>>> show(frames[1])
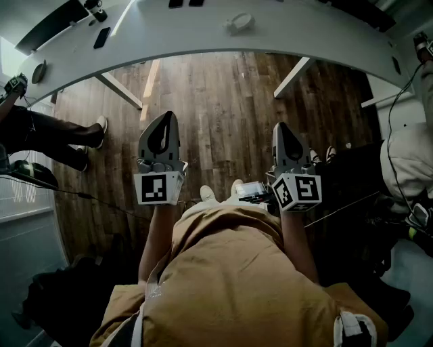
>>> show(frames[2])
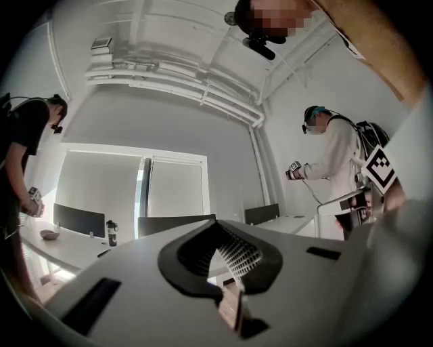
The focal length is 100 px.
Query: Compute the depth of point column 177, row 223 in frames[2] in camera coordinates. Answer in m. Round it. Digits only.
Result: 0.9
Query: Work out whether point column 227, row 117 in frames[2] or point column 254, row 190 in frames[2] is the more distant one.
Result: point column 227, row 117 in frames[2]
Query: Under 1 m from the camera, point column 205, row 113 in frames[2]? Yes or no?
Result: No.
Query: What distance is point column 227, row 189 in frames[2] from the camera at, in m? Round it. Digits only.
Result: 1.4
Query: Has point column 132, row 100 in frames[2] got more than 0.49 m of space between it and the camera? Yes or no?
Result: Yes.
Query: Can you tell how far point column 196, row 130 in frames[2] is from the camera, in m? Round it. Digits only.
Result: 1.5
